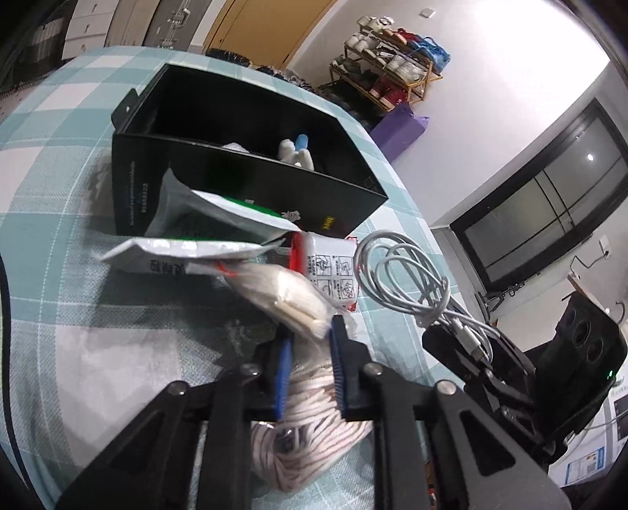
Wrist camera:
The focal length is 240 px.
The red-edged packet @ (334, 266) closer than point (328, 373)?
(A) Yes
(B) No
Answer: (B)
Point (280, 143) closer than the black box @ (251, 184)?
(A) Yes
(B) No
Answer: (B)
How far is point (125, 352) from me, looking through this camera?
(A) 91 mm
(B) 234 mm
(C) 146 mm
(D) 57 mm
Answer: (A)
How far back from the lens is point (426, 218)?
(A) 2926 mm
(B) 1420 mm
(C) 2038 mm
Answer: (B)
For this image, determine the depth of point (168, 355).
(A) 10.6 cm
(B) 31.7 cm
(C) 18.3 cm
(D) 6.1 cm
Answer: (A)
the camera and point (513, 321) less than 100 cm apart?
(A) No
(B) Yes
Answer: (A)
